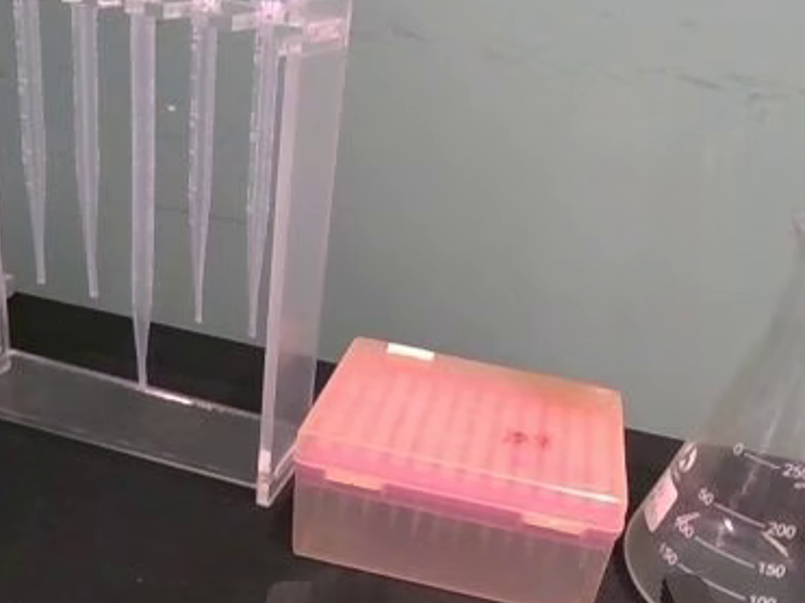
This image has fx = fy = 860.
[request] will need to grip the pink tip box, how wide is it
Options: 0.077 m | 0.117 m
[reply] 0.117 m
[request] Estimate the distance from the camera to the flask.
Options: 0.134 m | 0.028 m | 0.062 m | 0.293 m
[reply] 0.293 m
[request] Work out how far the flask seen at (x=777, y=493) is from the pink tip box seen at (x=463, y=497).
Options: 0.223 m | 0.108 m | 0.052 m | 0.025 m
[reply] 0.108 m
[request] How far into the scene is the pink tip box, counting from the camera?
Options: 0.208 m | 0.299 m | 0.144 m
[reply] 0.299 m
